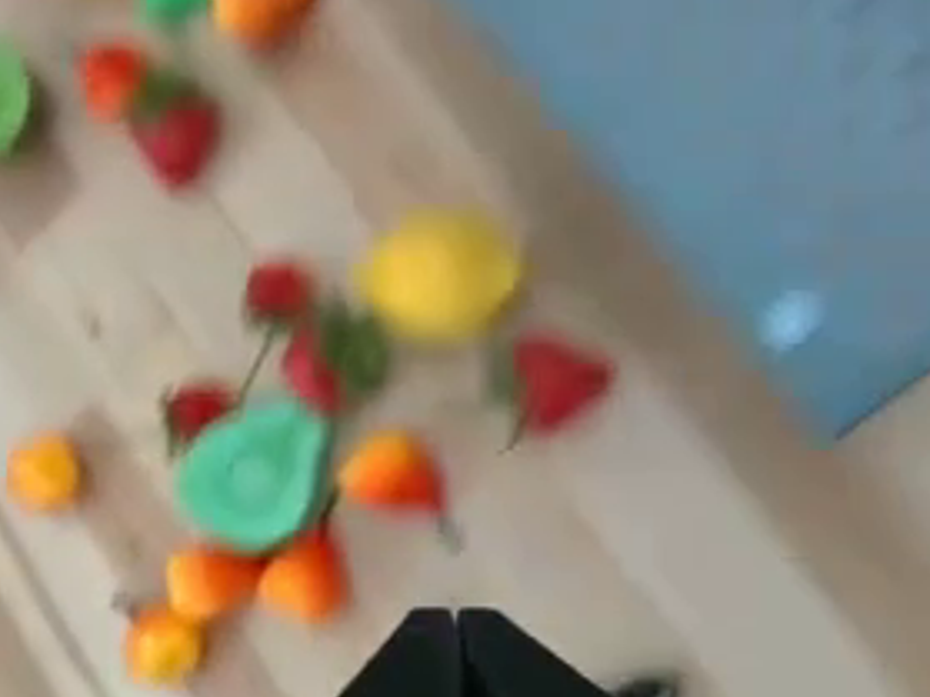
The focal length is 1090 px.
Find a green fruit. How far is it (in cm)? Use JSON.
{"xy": [261, 451], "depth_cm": 39.2}
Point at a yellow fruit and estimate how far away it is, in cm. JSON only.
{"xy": [438, 278], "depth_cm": 34.4}
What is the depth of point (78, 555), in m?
0.458
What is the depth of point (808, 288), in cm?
20.1
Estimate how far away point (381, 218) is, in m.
0.389
